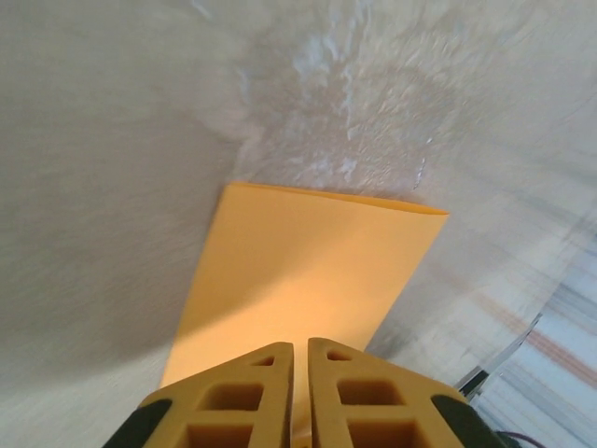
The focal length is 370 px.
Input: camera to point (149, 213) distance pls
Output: In this image, the depth of point (149, 213) is roughly 6.8 cm.
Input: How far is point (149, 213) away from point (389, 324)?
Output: The distance from point (149, 213) to point (389, 324) is 14.6 cm.
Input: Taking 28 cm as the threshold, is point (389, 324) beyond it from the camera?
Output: Nope
